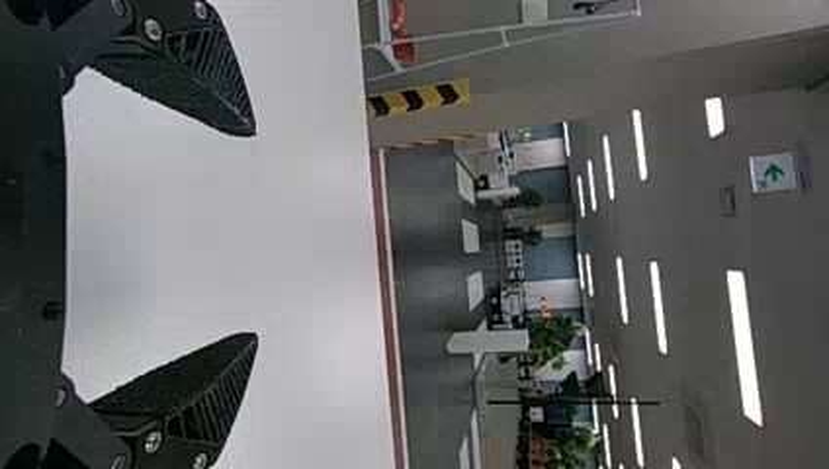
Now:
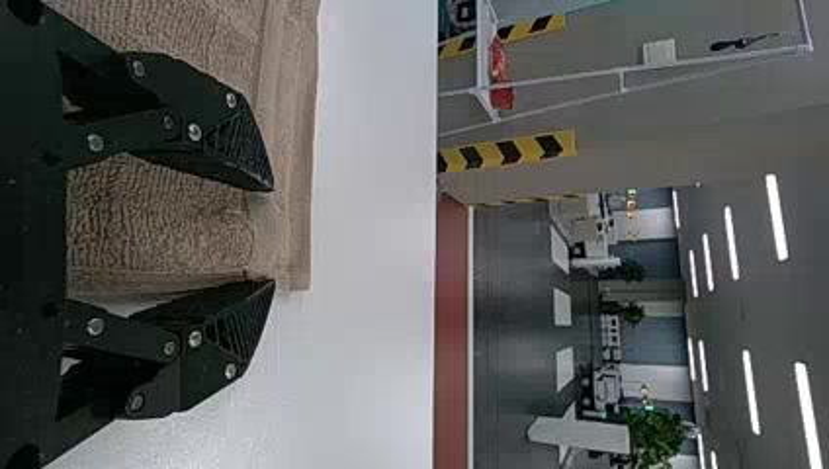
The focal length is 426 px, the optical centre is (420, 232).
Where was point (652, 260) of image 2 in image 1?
[547, 187]
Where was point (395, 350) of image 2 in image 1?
[359, 256]
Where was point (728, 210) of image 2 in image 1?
[606, 138]
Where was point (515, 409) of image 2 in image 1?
[434, 328]
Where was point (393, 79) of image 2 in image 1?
[341, 97]
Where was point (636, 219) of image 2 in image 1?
[532, 150]
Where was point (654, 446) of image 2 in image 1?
[550, 345]
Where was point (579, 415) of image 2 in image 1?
[490, 327]
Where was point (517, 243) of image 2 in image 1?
[426, 181]
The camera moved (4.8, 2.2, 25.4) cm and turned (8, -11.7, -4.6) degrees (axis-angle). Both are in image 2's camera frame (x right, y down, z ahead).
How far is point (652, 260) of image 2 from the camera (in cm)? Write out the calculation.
Same point in image 1: (547, 187)
Lens distortion: small
Without the rotation = (547, 187) rotated by (-8, 11.7, 4.6) degrees = (650, 260)
Parallax in x = 650 − 652 = -2 px, too small to triangulate
Depth ≈ 1250.2 cm
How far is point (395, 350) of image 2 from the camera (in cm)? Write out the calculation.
Same point in image 1: (359, 256)
Lens distortion: small
Without the rotation = (359, 256) rotated by (-8, 11.7, 4.6) degrees = (442, 315)
Parallax in x = 442 − 395 = 47 px
Pixels from centre = 442 − 420 = 22 px
Depth = (focal length × move right − pixels from centre × move ahead) / parallax = (426 × 4.8 − 22 × 25.4) / 47 = (2044.8 − 558.8) / 47 = 1486 / 47 = 31.6 cm
